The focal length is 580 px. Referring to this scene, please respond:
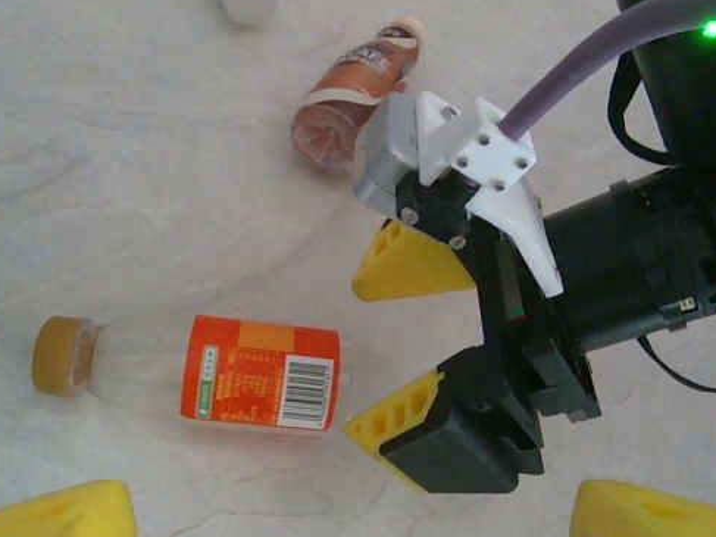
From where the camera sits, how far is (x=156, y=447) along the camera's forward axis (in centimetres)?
30.6

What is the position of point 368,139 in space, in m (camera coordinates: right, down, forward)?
(0.003, -0.043, 0.197)

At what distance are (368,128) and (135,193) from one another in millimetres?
220

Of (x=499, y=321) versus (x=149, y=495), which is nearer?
(x=499, y=321)

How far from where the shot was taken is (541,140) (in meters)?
0.497

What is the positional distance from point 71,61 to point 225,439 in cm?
27.9

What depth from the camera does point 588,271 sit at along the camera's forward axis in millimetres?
207

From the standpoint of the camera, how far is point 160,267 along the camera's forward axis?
351mm

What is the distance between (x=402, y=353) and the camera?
37.3 centimetres

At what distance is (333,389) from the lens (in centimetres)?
28.5

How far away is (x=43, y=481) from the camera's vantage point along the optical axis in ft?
0.929

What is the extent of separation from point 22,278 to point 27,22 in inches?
7.67

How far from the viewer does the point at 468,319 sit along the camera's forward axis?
0.398 m

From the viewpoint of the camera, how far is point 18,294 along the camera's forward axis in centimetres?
32.0

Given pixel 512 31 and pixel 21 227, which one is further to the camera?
pixel 512 31

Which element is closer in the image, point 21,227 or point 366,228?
point 21,227

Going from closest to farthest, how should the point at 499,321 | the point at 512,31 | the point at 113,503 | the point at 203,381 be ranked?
the point at 113,503 < the point at 499,321 < the point at 203,381 < the point at 512,31

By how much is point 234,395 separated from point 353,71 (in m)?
0.227

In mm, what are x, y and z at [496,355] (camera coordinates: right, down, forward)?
(45, 29, 189)

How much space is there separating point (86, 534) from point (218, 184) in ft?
1.083

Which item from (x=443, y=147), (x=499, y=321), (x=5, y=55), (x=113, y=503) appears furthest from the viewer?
(x=5, y=55)

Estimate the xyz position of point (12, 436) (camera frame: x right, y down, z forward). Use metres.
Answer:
(-0.178, 0.086, 0.288)

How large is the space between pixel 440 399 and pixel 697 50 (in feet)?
0.421
